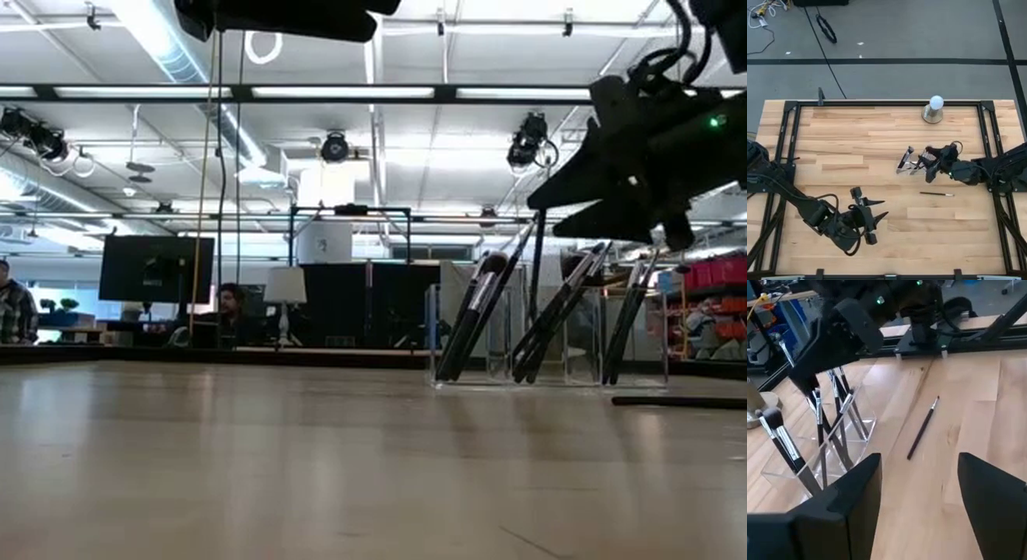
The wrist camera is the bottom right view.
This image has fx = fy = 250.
The front-to-back separation from the surface at (955, 355) back to the surface at (989, 300) is 222.2 centimeters.
In this image, the depth of the surface at (766, 300) is roughly 211.8 centimeters.
The range from the camera to the stray brush at (923, 426) is 38.9 centimeters.
In the depth comparison of the surface at (986, 380) and the surface at (931, 343), the closer one is the surface at (986, 380).
The photo places the surface at (991, 491) at a depth of 7.4 centimeters.
The depth of the surface at (939, 514) is 27.8 centimeters.
